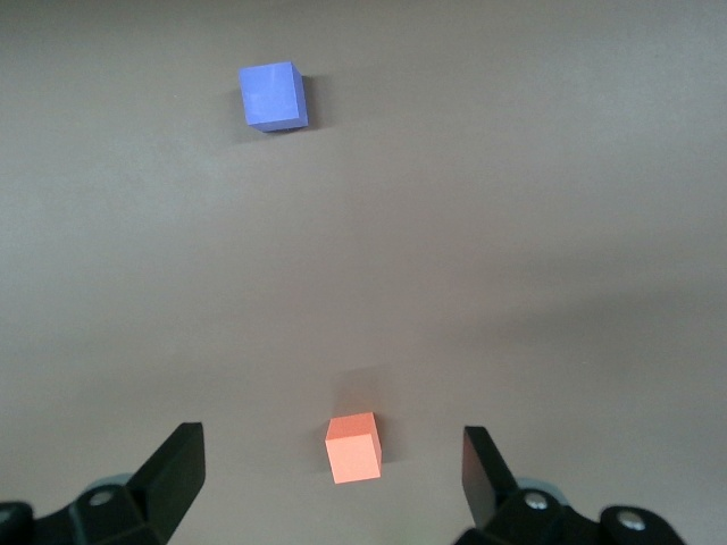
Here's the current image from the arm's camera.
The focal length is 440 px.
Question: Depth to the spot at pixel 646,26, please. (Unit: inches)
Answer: Approximately 19.9 inches.

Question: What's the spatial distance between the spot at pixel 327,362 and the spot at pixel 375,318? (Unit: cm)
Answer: Approximately 9.1 centimetres.

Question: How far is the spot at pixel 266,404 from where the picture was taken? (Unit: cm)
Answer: Approximately 61.5 centimetres.

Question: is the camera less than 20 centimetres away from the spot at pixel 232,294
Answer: No.

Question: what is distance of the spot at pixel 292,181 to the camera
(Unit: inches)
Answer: Approximately 21.8 inches.

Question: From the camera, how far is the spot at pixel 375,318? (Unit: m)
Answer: Approximately 0.585 metres.

